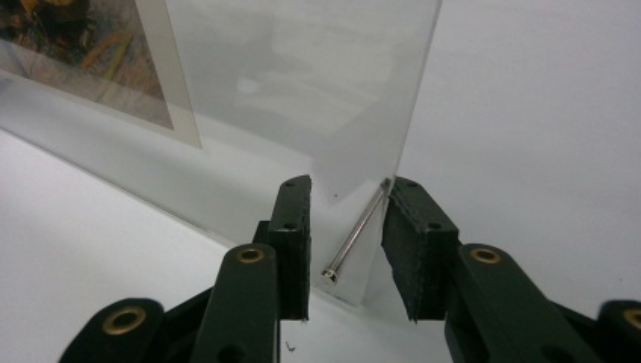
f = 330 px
- Checking: how far is the point at (34,174) from my camera right now, in cm? Leave out the unit.
= 20.2
- quick q: the point at (600,183) under 30 centimetres from the cam?
= Yes.
- Could you estimate how far the point at (59,195) is from the camera, in cm? Leave out the unit.
= 19.1
